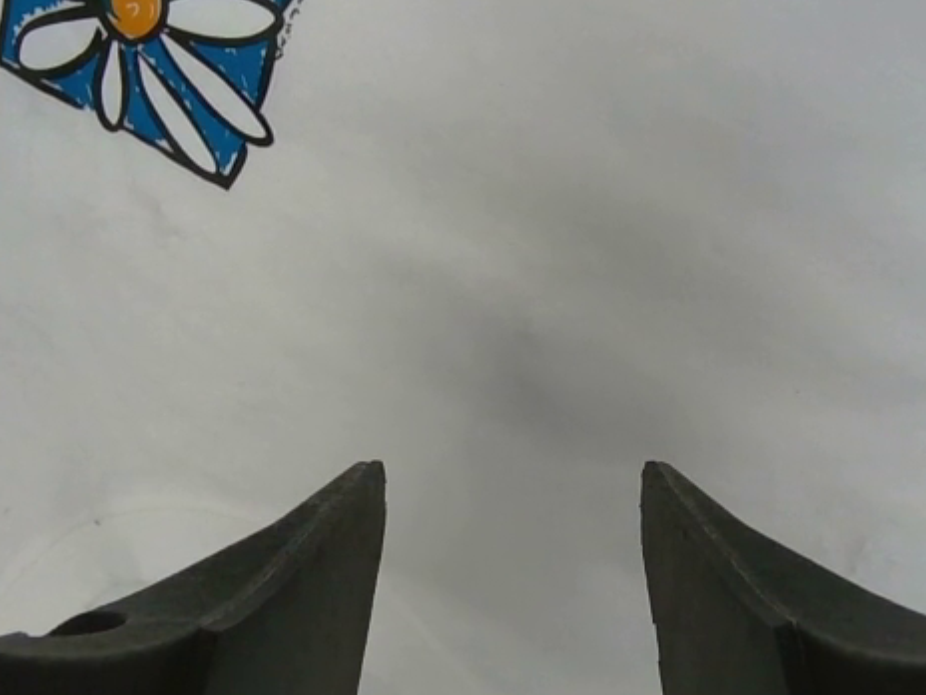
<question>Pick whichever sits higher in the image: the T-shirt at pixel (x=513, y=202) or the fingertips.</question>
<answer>the T-shirt at pixel (x=513, y=202)</answer>
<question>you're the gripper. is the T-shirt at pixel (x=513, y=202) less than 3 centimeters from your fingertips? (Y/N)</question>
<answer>N</answer>
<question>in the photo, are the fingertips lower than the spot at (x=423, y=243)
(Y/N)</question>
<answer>Y</answer>
